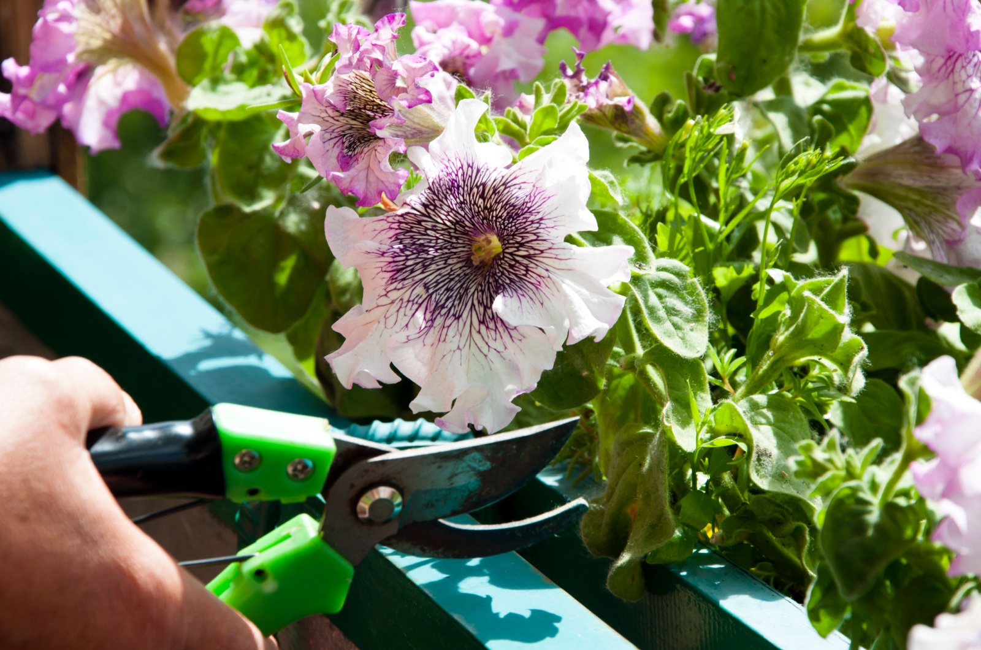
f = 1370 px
[INFO] the black rubber grip grip opening: 23 millimeters
[INFO] the purple-veined petunia at pixel (475, 276) physical width: 103 millimeters
[INFO] the pruning shears span across: 62 millimeters
[INFO] gripper opening for the green leaf at pixel (631, 509): 27 millimeters
[INFO] the metal blade at pixel (434, 482) maximum length: 91 millimeters
[INFO] the metal blade at pixel (434, 482) physical width: 24 millimeters
